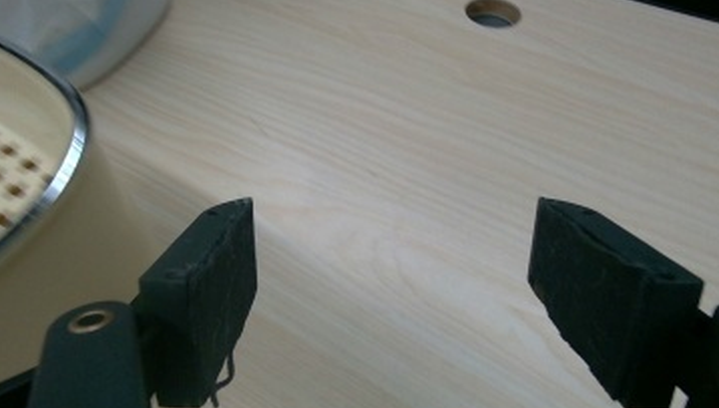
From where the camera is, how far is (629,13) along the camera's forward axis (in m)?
0.389

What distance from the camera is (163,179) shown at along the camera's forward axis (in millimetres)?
276

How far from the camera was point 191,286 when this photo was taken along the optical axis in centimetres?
6.6

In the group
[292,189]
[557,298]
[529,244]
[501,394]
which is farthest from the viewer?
[292,189]

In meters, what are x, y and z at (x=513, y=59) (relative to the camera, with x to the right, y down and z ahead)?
(0.124, -0.116, 0.349)

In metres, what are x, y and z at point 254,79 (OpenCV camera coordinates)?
(-0.081, -0.096, 0.332)

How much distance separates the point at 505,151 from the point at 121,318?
10.62 inches

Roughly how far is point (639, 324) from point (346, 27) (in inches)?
13.93

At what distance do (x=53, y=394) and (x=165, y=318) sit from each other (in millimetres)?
18

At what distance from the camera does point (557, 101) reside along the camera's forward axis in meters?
0.321

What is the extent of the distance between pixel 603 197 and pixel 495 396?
14.5 cm

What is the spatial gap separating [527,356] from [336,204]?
0.435 feet

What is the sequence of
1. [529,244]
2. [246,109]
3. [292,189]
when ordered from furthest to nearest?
1. [246,109]
2. [292,189]
3. [529,244]

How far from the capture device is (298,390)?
206 millimetres

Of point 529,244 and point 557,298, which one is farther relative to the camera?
point 529,244

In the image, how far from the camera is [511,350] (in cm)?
21.7

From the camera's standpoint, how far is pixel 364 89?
327mm

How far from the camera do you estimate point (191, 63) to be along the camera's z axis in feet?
1.126

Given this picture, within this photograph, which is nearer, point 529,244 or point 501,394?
point 501,394

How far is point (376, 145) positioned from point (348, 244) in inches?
3.08

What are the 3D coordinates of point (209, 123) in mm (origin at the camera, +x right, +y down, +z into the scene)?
(-105, -57, 305)

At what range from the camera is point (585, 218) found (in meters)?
0.086

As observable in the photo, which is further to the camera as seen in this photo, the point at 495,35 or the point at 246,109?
the point at 495,35
